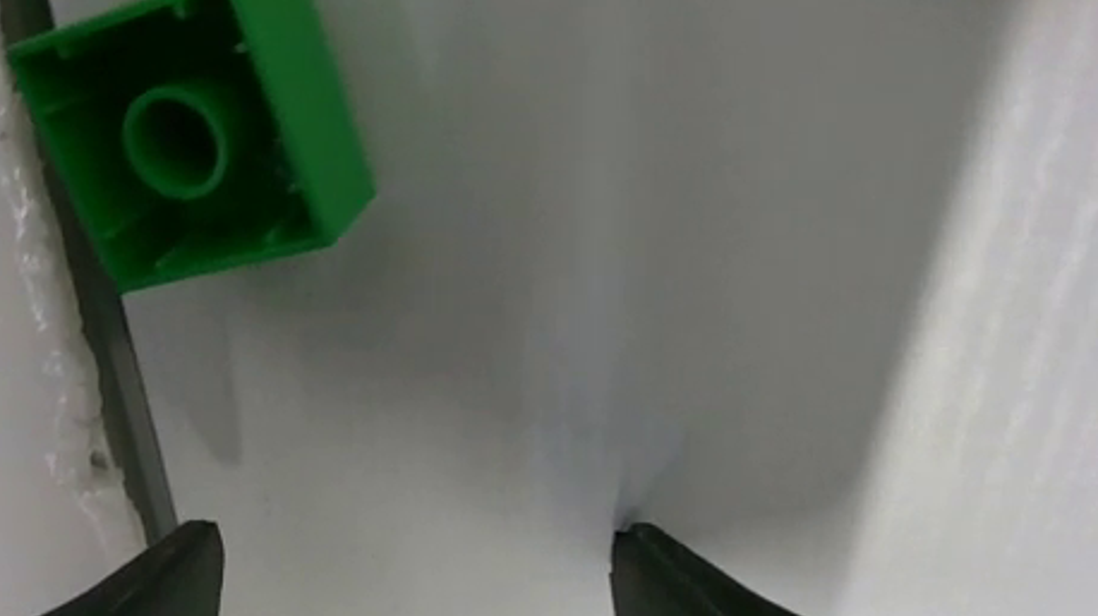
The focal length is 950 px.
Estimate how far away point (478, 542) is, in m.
0.158
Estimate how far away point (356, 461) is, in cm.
15.5
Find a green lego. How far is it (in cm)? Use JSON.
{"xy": [188, 109], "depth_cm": 11.8}
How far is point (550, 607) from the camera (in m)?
0.162
